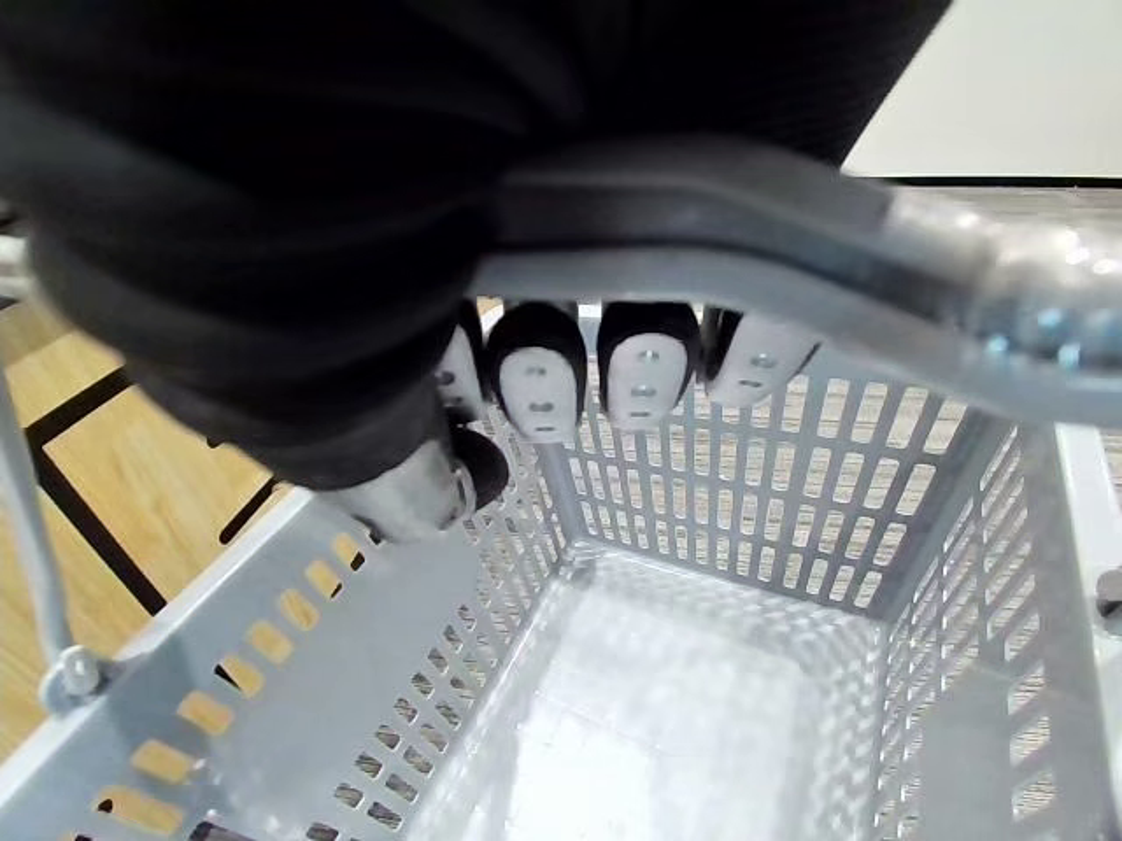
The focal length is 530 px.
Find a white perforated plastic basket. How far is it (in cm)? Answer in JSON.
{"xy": [796, 617], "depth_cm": 32.9}
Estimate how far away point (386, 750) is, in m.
0.25
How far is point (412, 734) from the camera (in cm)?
26.6
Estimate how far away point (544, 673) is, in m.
0.34
